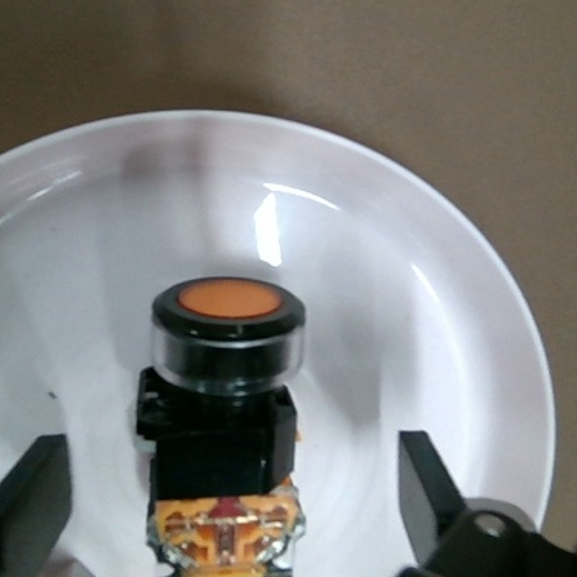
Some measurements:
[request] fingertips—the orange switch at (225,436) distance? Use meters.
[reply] The gap is 0.038 m.
